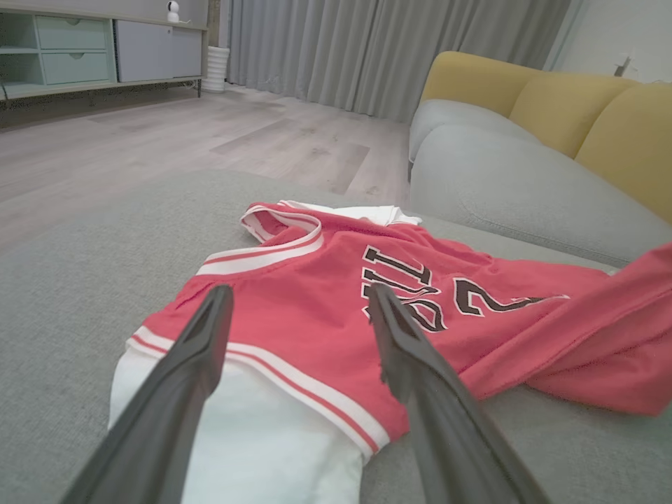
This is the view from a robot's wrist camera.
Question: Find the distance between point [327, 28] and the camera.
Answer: 3.364 m

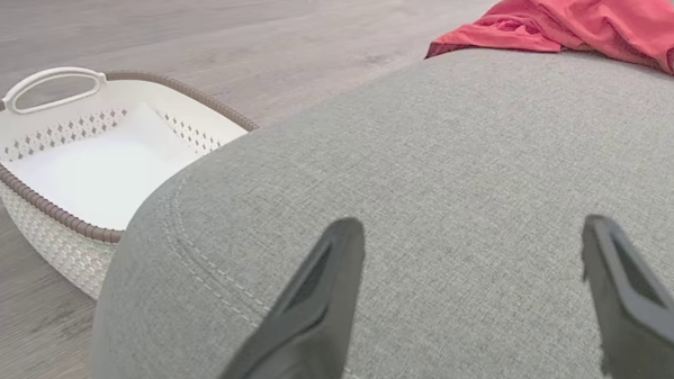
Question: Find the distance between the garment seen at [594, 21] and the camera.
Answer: 0.477 m

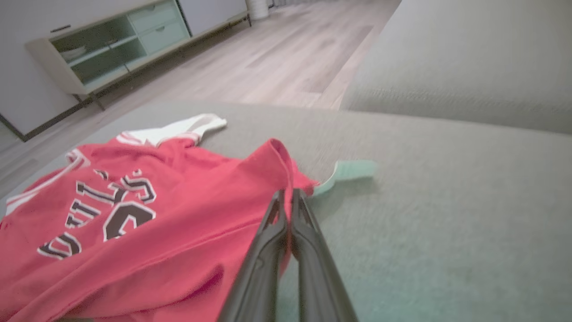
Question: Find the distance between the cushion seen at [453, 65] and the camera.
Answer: 0.366 m

